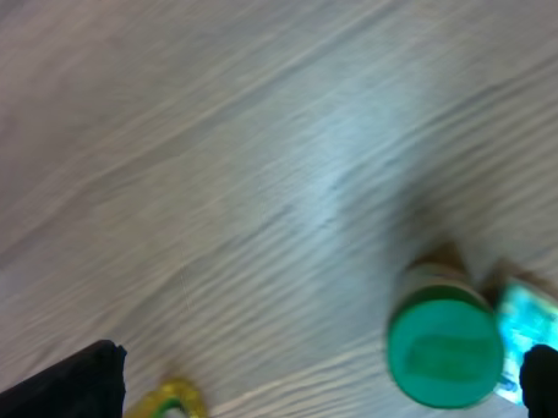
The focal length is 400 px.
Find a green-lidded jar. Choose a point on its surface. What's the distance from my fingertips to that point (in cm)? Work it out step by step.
Where the fingertips would meet: pixel (332, 364), depth ≈ 9.5 cm
Green-lidded jar: pixel (443, 331), depth ≈ 21.3 cm
Ahead = object depth - fingertip depth = 21.3 - 9.5 = 11.8 cm
Right of the fingertips ≈ 6.0 cm
Down from the fingertips ≈ 2.6 cm
Distance = √(ahead² + right² + down²) = √(11.8² + 6.0² + 2.6²) = 13.5 cm
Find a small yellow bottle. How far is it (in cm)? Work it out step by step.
Position in the image: (167, 417)
Edge pixels: (131, 408), (204, 408)
Size in pixels = 204 - 131 = 73 px
Physical size ≈ 5.7 cm
Distance = focal length × physical size / size in pixels = 400 × 5.7 / 73 = 31.2 cm
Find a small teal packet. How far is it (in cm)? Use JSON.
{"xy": [536, 322], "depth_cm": 26.0}
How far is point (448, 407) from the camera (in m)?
0.219
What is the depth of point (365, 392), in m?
0.316
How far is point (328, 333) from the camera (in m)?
0.313
